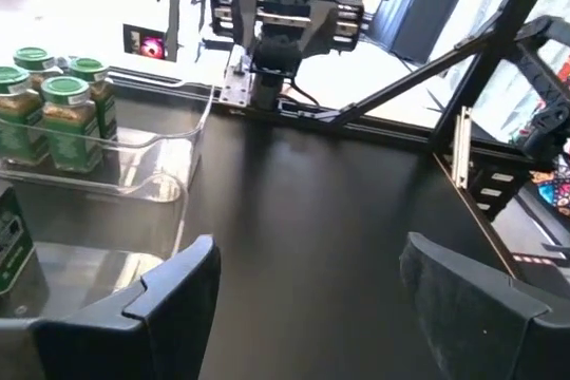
**Question:** Is the green lid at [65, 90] closer to the image's right edge than to its left edge? Answer in JSON.
**Answer:** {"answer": "no"}

**Question:** Cropping away the half of the image with the green-lidded jar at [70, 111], which half would be kept, right or left? Answer in JSON.
**Answer:** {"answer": "right"}

**Question:** Of the two sideways gaps around the green lid, is the gap to the left border the smaller one? Answer in JSON.
**Answer:** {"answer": "yes"}

